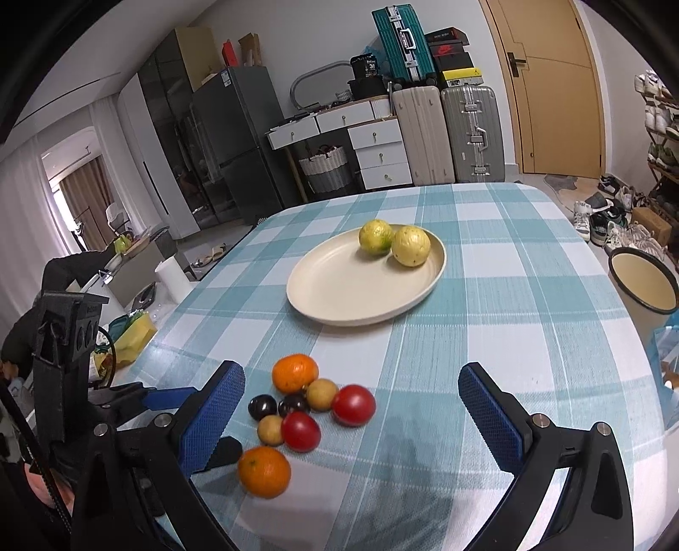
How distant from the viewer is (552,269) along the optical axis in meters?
0.23

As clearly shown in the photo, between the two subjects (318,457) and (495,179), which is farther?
(495,179)

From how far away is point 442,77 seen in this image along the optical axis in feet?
4.01

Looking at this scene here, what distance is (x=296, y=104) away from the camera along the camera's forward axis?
1849mm

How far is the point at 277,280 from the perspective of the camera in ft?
1.24

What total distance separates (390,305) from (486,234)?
7.32 inches

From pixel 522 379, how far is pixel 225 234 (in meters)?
2.84

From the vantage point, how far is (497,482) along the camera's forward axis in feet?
0.37

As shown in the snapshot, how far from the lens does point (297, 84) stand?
1714 millimetres

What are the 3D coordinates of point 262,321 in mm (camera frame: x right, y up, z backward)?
(-111, -34, -311)

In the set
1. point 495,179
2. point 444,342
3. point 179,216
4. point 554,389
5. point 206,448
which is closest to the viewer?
point 206,448

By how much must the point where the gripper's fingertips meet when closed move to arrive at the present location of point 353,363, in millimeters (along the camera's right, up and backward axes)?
(1, -25, -95)

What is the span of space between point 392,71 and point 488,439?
1960mm

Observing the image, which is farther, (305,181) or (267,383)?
(305,181)

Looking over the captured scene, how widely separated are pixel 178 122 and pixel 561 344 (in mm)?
3142

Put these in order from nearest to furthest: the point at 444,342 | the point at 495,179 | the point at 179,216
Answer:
1. the point at 444,342
2. the point at 495,179
3. the point at 179,216

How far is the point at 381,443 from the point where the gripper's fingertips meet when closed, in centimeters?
7.8

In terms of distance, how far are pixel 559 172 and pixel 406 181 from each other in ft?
4.97

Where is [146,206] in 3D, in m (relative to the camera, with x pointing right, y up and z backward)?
(-2.704, 1.144, -2.491)

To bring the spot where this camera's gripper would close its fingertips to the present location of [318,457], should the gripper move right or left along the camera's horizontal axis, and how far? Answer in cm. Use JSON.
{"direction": "left", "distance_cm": 2.5}

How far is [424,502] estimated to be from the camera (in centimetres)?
11.8

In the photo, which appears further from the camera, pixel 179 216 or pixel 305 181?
pixel 179 216

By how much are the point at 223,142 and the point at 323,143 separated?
900 millimetres

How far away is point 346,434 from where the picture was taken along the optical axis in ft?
0.57

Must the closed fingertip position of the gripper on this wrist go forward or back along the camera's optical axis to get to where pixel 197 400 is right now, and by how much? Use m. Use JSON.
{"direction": "back", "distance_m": 0.059}

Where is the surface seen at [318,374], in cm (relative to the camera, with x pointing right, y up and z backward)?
(-2.8, -6.7, -20.7)

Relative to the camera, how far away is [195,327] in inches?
13.58
